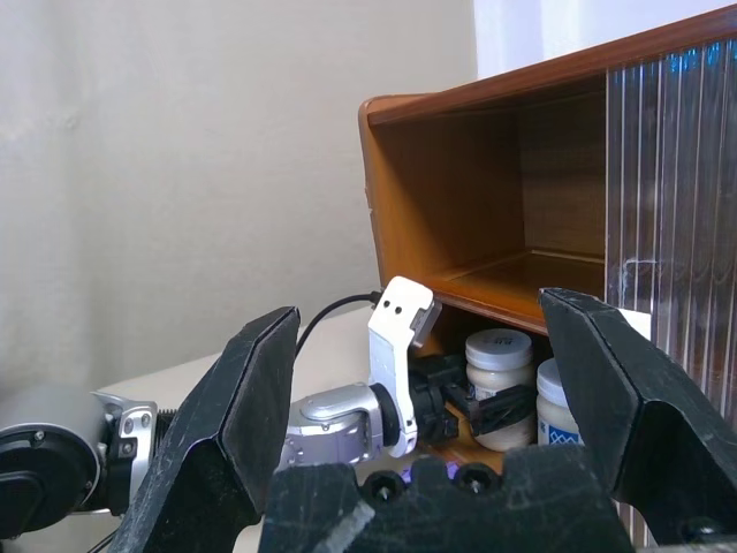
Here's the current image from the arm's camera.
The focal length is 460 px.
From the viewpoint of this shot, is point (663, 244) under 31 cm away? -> yes
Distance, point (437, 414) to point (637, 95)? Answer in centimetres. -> 25
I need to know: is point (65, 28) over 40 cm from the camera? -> yes
